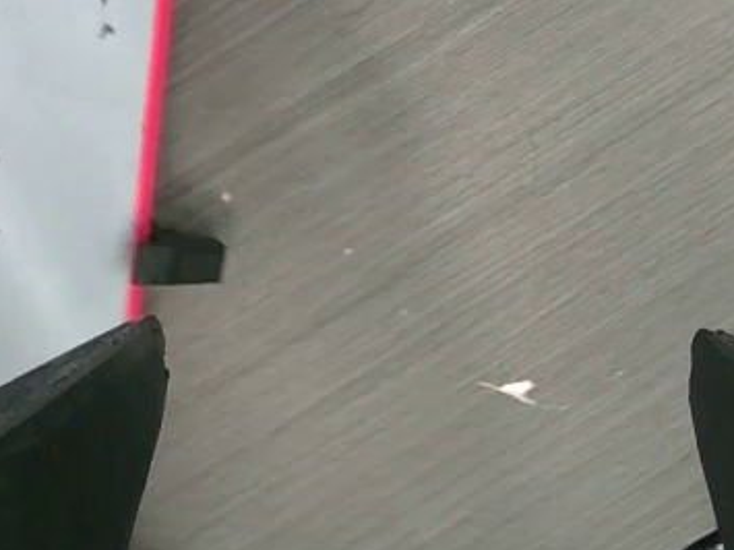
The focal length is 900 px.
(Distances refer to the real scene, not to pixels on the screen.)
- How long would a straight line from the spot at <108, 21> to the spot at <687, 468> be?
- Straight line: 26.6 centimeters.
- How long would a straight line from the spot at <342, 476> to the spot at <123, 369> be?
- Straight line: 21.9 centimeters.
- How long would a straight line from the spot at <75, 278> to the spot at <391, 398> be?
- Straight line: 12.2 centimeters.
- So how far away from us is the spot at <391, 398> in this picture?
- Close to 33.2 centimeters.
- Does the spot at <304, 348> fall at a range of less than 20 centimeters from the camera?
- no
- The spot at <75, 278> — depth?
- It's roughly 27.0 centimeters from the lens.
